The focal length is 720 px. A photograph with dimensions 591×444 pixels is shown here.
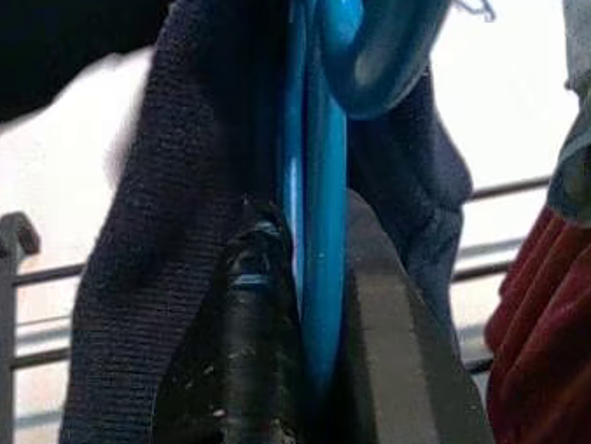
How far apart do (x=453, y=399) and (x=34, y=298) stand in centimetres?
92.2

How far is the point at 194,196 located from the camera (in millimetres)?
117

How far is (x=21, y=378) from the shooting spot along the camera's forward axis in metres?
0.852

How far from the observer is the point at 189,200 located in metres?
0.117

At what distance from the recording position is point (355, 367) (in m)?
0.066

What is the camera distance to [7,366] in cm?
84.8

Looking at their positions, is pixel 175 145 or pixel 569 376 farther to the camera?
pixel 569 376

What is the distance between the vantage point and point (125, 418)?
0.349 feet

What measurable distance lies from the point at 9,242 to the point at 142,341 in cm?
89.6

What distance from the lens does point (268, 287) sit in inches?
2.86

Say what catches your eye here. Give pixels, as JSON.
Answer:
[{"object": "blue hanger", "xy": [308, 168]}]

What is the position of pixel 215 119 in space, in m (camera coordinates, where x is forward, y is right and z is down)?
(0.116, -0.013, -0.017)

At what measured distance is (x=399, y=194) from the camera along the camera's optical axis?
0.458 feet

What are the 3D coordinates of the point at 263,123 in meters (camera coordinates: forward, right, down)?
(0.115, -0.005, -0.016)

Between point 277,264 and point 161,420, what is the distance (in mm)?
19

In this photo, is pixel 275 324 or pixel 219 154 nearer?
pixel 275 324

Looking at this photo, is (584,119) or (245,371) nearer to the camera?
(245,371)
